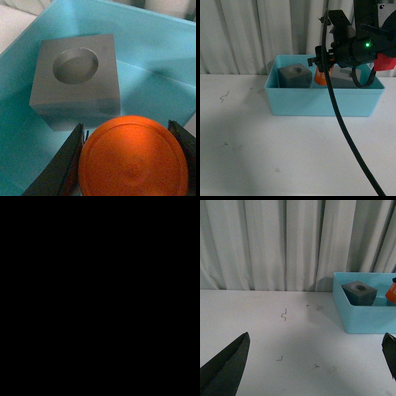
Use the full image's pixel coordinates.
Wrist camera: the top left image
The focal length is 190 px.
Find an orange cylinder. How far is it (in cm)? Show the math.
Location: (134, 158)
Opposite edges: (80, 155), (184, 155)
Span in the image = 184 - 80 = 104 px
Physical span: about 4.3 cm
Depth = focal length * physical span / span in the image = 190 * 4.3 / 104 = 7.9 cm
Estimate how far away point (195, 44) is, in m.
0.23
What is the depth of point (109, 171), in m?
0.08
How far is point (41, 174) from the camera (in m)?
0.07
